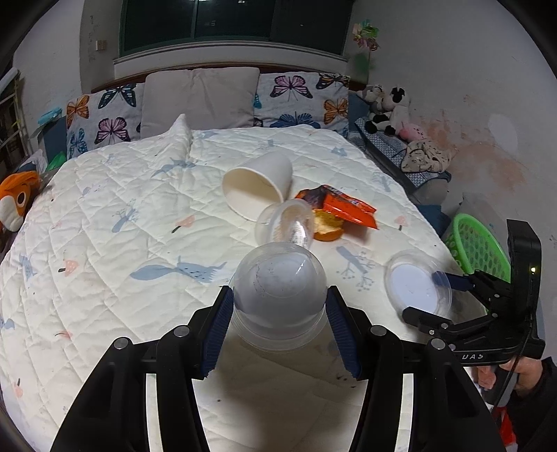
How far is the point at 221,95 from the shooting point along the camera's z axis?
0.827 m

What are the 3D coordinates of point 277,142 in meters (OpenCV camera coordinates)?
(0.000, -0.196, 0.416)

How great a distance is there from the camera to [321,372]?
0.148 m

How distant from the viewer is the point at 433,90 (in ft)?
2.511

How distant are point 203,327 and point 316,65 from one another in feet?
6.891

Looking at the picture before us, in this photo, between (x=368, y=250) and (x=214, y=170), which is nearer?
(x=368, y=250)

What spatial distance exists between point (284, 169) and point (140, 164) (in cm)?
27.2

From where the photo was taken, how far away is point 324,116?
1003 mm

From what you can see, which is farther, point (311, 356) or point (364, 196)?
point (364, 196)

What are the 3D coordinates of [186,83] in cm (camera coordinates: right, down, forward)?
(-43.2, -72.7, 76.1)

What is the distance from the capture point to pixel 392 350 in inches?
2.43

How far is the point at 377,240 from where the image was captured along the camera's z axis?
257 mm

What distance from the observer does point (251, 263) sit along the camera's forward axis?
125mm

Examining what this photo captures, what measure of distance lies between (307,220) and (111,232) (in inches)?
9.55

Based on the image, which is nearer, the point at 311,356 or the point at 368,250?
the point at 311,356

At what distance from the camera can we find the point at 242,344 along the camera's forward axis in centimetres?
15.9

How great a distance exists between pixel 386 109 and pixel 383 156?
1.075 ft

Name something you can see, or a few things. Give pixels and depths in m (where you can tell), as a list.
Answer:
- white paper cup (258,184): 0.227 m
- clear plastic cup (279,296)
- orange plush (17,198)
